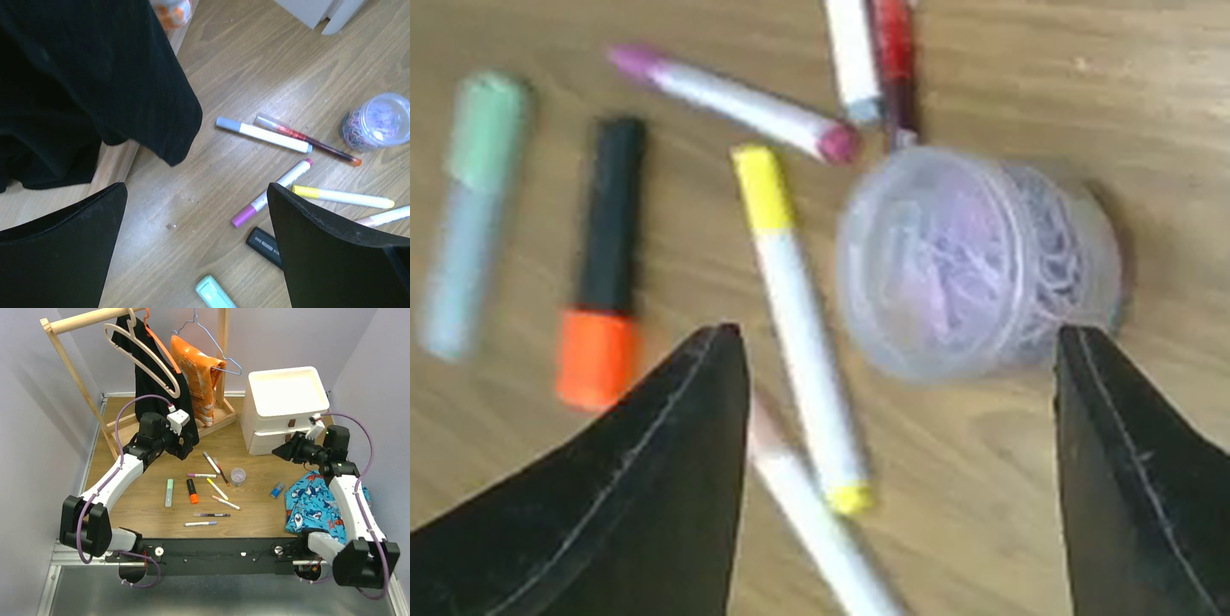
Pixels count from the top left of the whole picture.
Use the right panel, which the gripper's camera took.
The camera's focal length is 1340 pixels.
**How wide is the pot at (973, 267) from the gripper's point of view?**
Approx. 2.9 inches

**What's the depth to the pot at (973, 267)?**
Approx. 13.0 inches

